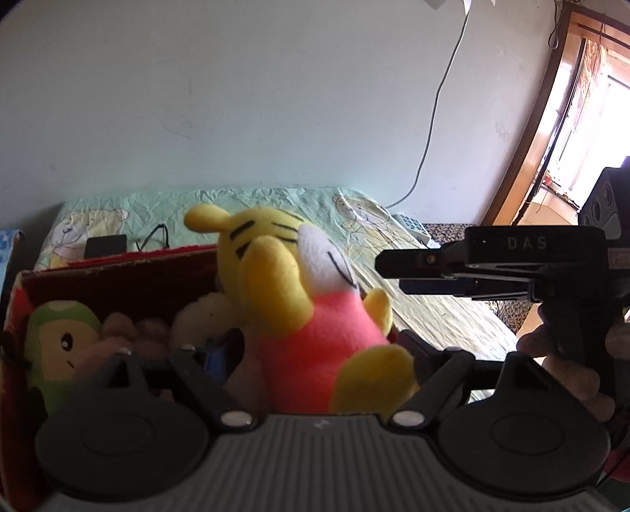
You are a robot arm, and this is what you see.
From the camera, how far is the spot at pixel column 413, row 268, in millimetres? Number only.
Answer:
161
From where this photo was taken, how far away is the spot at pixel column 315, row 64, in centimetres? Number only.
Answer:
53.8
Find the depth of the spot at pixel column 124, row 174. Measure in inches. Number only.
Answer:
18.8
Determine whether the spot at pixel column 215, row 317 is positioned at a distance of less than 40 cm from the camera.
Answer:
yes
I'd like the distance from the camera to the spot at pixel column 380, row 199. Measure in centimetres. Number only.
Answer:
91.1
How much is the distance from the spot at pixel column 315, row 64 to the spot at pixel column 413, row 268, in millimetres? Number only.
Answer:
582
